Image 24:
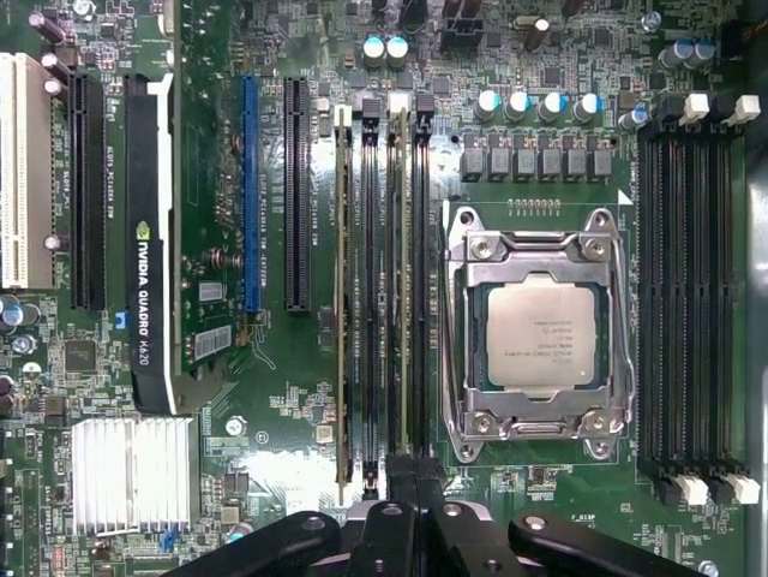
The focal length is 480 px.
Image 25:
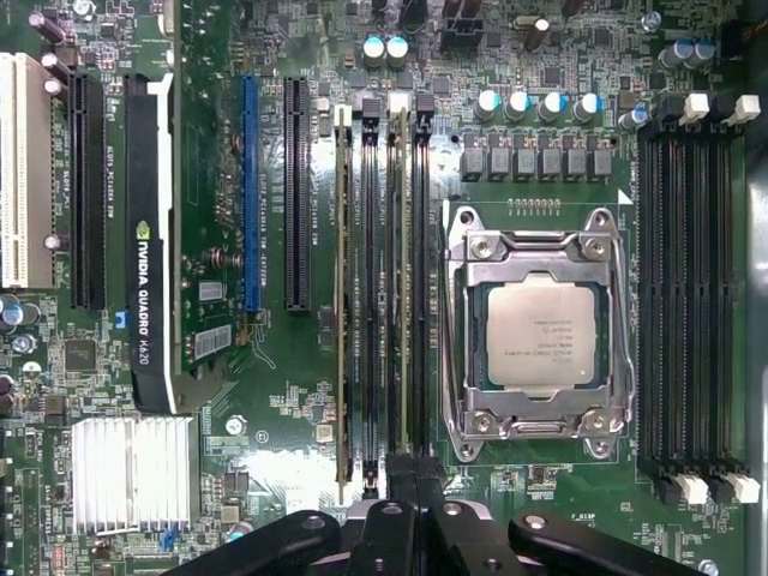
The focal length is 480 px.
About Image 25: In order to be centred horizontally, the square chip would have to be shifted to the right.
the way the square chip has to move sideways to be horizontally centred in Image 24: right.
